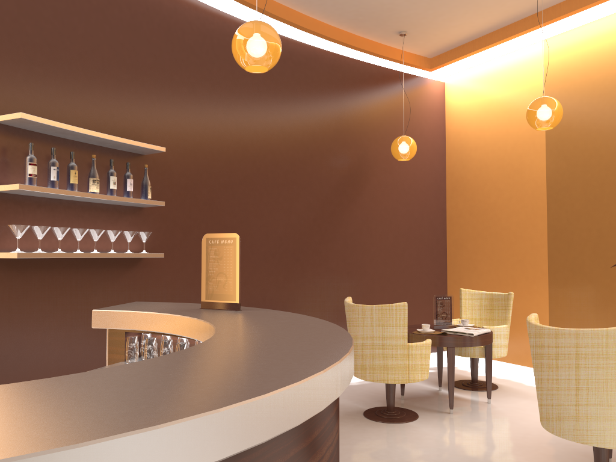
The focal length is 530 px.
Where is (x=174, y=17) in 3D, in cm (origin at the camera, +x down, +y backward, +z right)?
(-193, -482, -120)

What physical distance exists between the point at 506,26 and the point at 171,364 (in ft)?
19.5

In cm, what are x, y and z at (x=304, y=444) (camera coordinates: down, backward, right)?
(55, -137, -1)

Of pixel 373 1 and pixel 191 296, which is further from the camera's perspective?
pixel 373 1

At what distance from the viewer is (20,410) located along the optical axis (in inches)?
39.8

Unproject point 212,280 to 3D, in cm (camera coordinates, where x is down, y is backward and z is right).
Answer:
(27, -292, -52)

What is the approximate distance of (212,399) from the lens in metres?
1.09

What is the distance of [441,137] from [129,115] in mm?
4452

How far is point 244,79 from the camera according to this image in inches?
215

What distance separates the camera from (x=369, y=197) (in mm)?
6585

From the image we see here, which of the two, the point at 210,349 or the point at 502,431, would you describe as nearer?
the point at 210,349

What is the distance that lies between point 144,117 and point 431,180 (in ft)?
13.4

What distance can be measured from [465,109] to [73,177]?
5.18 meters

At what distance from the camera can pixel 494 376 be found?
6170 millimetres

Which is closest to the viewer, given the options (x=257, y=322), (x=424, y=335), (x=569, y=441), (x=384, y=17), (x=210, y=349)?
(x=210, y=349)

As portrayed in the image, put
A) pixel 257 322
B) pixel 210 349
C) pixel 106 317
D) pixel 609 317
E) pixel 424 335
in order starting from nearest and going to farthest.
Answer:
pixel 210 349, pixel 257 322, pixel 106 317, pixel 424 335, pixel 609 317

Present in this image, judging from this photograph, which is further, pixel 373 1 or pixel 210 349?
pixel 373 1

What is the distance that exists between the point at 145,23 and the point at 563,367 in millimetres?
4105

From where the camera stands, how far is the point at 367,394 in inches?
210

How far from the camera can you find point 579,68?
5.77m

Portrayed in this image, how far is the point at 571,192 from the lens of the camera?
19.1 feet

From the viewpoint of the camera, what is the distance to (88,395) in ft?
3.67

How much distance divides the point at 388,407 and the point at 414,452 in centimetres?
87
